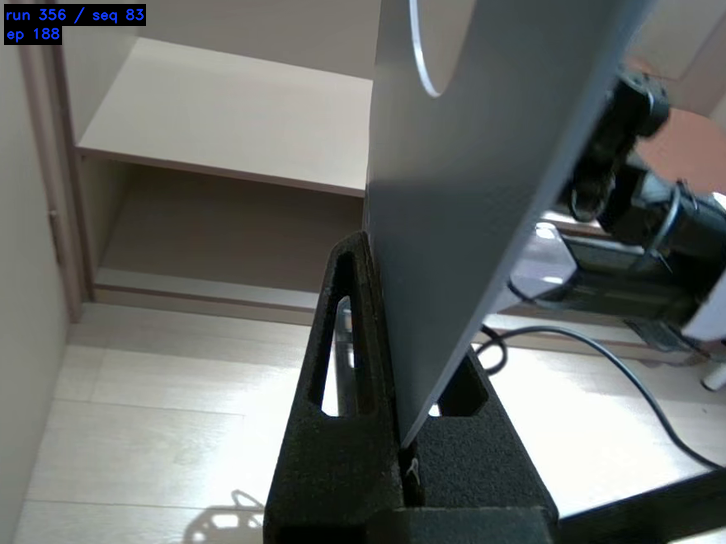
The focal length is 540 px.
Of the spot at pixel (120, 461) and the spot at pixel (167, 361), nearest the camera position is the spot at pixel (120, 461).
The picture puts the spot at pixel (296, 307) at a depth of 112.9 centimeters.
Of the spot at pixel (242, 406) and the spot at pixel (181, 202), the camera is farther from the spot at pixel (181, 202).
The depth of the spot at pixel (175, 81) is 100.6 centimeters.
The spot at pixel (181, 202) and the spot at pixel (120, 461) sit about 63.6 centimeters from each other.
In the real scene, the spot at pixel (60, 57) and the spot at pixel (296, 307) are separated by 62.6 centimeters, point to point.
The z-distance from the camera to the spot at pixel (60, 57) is 70.4 centimeters.
